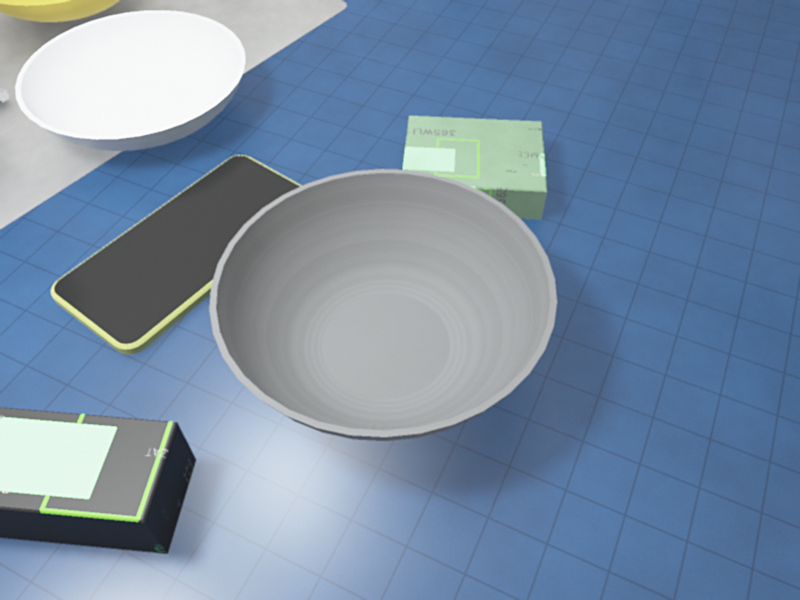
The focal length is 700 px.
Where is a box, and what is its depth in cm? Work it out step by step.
Location: (483, 158)
Opposite edges: (403, 164), (544, 170)
Apparent size = √((544 - 403)² + (170 - 164)²) = 141 px
Physical size ≈ 8.7 cm
Distance from the camera = focal length × physical size / apparent size = 700 × 8.7 / 141 = 43.2 cm
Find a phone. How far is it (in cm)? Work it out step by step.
Location: (167, 256)
Opposite edges: (85, 325), (289, 179)
Apparent size = √((289 - 85)² + (325 - 179)²) = 251 px
Physical size ≈ 15.3 cm
Distance from the camera = focal length × physical size / apparent size = 700 × 15.3 / 251 = 42.7 cm
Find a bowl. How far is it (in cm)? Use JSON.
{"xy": [132, 79], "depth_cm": 53.2}
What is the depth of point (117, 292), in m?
0.396
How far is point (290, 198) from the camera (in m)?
0.378
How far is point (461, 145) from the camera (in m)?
0.449
